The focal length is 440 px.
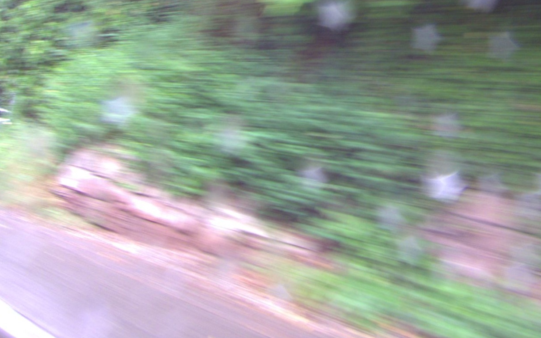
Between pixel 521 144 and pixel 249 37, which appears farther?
pixel 249 37

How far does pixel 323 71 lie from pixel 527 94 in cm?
194

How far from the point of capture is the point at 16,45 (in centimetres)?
753

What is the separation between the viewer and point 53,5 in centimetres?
706

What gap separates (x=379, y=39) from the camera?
160 inches

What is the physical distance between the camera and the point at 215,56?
15.9ft

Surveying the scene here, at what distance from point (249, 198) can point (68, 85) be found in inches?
147

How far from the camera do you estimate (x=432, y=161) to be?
369 cm

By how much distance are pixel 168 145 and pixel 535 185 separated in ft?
11.6

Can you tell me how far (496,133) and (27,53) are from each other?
667cm

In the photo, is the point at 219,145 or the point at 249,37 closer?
the point at 219,145

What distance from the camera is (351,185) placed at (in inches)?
152

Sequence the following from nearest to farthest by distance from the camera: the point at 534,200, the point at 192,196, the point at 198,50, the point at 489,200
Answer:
the point at 534,200 → the point at 489,200 → the point at 192,196 → the point at 198,50

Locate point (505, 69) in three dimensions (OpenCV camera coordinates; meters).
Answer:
(1.92, -0.78, 3.32)

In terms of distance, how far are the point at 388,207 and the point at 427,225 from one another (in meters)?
0.41

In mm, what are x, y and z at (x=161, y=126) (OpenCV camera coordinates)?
(-1127, -436, 4757)

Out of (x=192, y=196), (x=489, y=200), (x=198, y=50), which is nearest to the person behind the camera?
(x=489, y=200)

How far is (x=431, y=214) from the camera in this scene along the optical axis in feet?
12.4

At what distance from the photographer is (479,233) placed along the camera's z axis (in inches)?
138

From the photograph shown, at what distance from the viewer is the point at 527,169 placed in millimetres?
3206

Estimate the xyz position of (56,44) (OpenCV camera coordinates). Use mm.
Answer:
(-3417, -1950, 7524)

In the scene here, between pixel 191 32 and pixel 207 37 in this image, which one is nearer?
pixel 207 37

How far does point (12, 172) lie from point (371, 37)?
5558 millimetres
